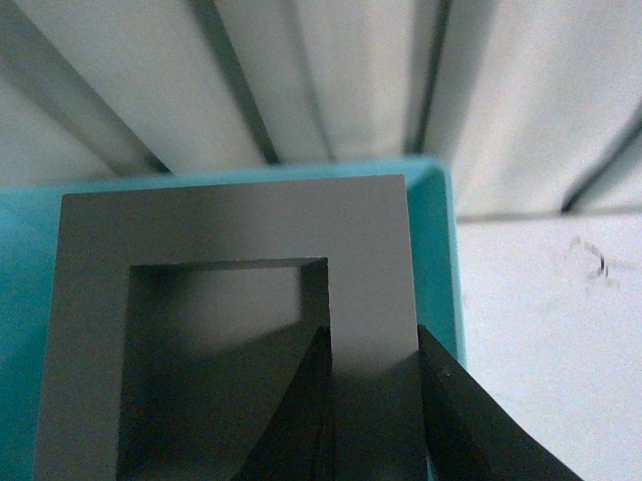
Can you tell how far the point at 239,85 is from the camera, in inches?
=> 7.6
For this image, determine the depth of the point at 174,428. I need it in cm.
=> 10.0
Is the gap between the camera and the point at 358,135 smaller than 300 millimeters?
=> yes
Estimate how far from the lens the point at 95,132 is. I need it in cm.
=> 24.5
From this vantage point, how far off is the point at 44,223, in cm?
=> 30.1
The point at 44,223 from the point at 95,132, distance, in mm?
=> 105
